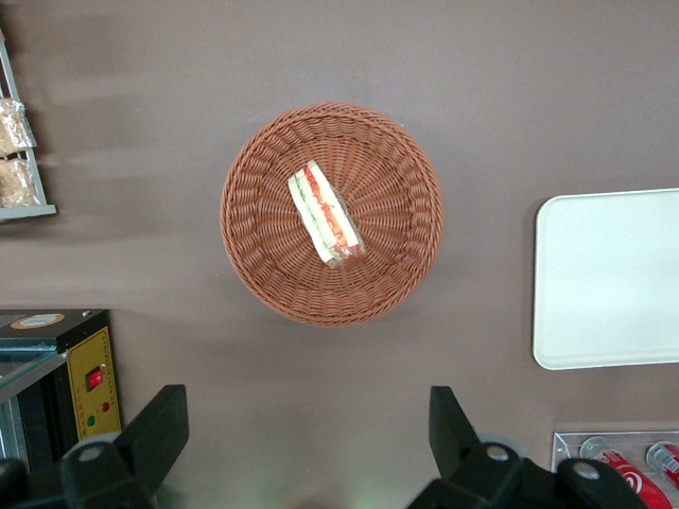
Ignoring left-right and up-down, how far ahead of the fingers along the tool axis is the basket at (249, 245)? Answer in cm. Counting only the direction the gripper points, the basket is ahead of the jaw tips by 41.8 centimetres.
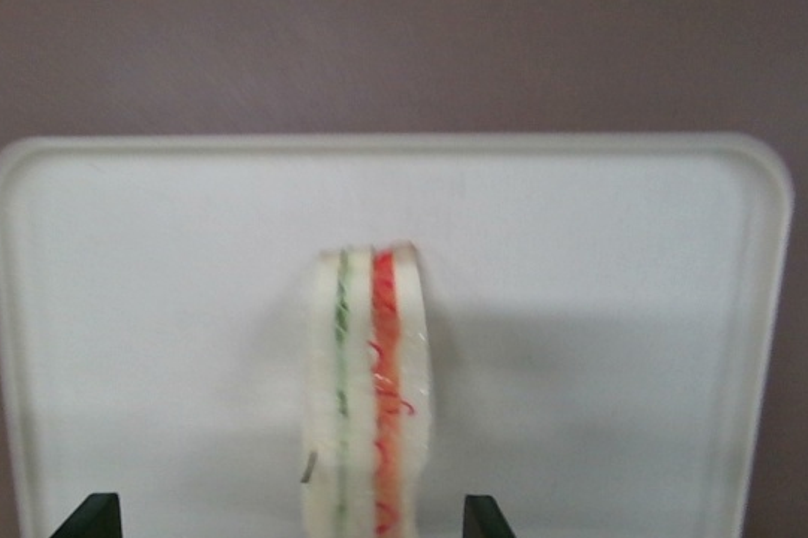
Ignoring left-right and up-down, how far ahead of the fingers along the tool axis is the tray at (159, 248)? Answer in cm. Counting only the direction the gripper points, the tray is ahead of the jaw tips by 14.0 centimetres.
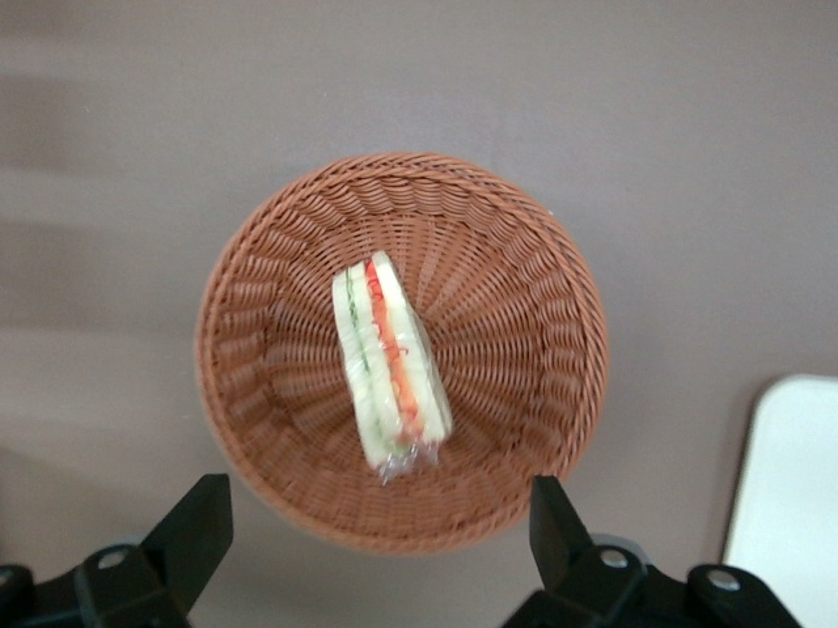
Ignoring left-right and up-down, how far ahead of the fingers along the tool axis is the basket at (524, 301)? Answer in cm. Counting only the direction the gripper points, the basket is ahead of the jaw tips by 23.7 centimetres.
